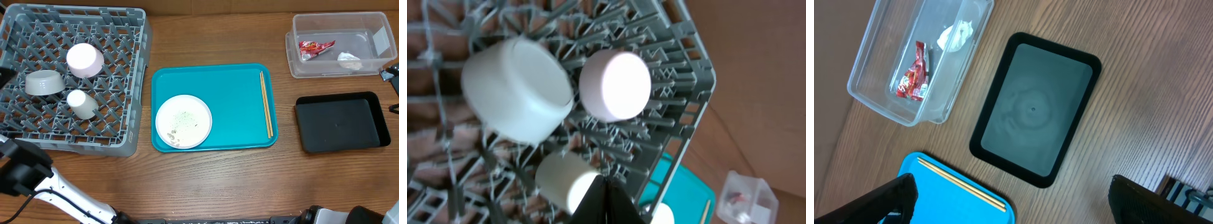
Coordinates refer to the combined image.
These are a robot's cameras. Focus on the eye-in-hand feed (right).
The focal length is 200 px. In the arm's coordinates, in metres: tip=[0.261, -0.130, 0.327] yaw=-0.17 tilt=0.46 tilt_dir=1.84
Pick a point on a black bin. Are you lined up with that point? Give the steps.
Black bin: at (1035, 108)
Going straight down, the gripper lands at: (1046, 126)
Error right in the image ≈ -0.024 m
Error up in the image ≈ 0.037 m
Image right, in the arm's axes = (cos(yaw), sin(yaw)) = (cos(-0.17), sin(-0.17)) = (0.986, -0.169)
Image up, in the arm's axes = (-sin(yaw), cos(yaw)) = (0.169, 0.986)
Move = error right × image right + error up × image up = -0.024 × (0.986, -0.169) + 0.037 × (0.169, 0.986) = (-0.017, 0.041) m
Goal = tip + move = (0.261, -0.130) + (-0.017, 0.041) = (0.244, -0.089) m
Length of the move = √((-0.017)² + 0.041²) = 0.044 m
Lined up (within 0.02 m)? 0.044 ≥ 0.02, so no
